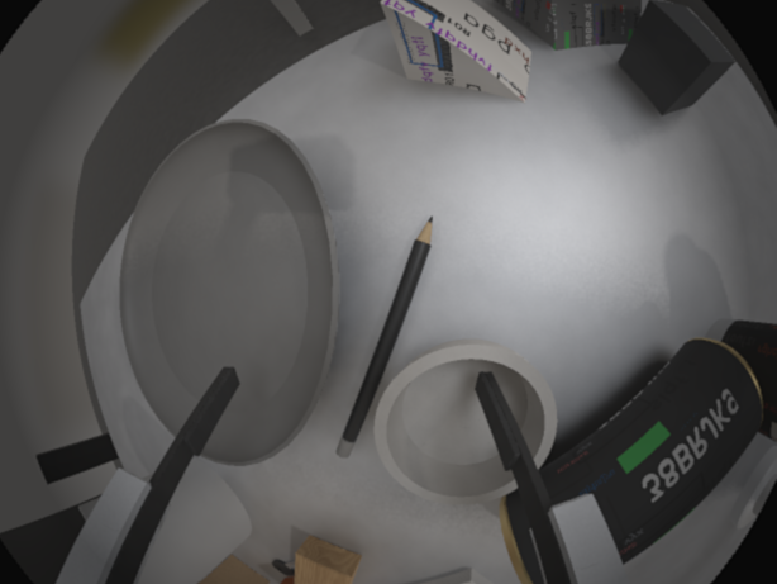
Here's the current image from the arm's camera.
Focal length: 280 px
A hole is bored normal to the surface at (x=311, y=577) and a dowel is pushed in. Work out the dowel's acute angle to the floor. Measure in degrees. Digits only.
90
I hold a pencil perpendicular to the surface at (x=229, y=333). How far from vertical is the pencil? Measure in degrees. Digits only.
0
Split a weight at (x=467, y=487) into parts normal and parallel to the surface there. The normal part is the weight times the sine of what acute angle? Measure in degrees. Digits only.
1
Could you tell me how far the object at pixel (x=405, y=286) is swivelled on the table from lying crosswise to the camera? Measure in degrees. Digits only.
70
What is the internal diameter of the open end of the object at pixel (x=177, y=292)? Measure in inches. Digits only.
8
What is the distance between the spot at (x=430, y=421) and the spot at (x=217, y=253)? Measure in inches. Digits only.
6
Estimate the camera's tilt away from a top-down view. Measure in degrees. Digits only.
14
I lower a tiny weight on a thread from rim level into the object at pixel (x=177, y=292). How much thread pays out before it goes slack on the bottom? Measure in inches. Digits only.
1
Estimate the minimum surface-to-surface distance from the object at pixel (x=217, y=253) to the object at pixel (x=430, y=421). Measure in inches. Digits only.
1
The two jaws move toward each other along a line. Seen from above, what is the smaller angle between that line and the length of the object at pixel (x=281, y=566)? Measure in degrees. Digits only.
50
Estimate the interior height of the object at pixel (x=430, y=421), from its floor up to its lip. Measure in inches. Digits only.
1
